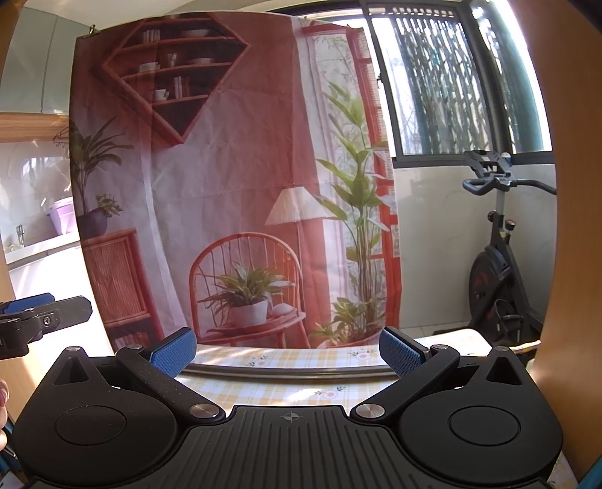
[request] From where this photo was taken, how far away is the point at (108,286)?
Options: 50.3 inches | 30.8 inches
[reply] 30.8 inches
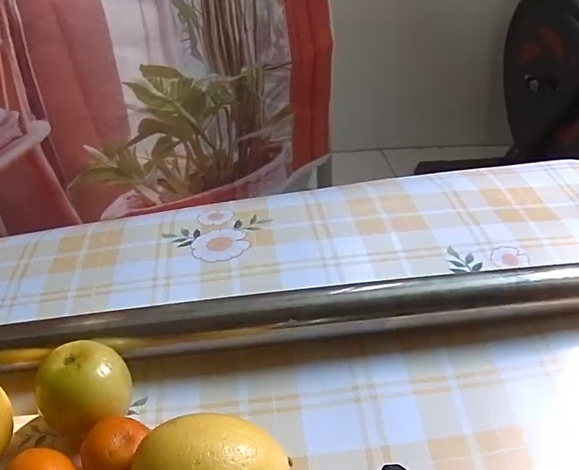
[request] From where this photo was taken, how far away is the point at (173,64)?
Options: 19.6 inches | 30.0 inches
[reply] 30.0 inches
